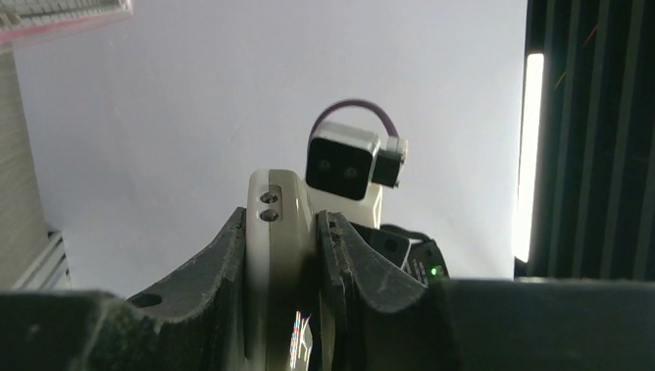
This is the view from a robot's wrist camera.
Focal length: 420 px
Tell me whether the spot at pixel (x=616, y=13) is closer to the camera than the spot at pixel (x=394, y=280).
Nope.
Need depth of the spot at pixel (x=561, y=24) from the camera. Roughly is fine.
About 2.15 m.
Report the depth value at the spot at pixel (x=651, y=164). Roughly is fine.
About 1.84 m.
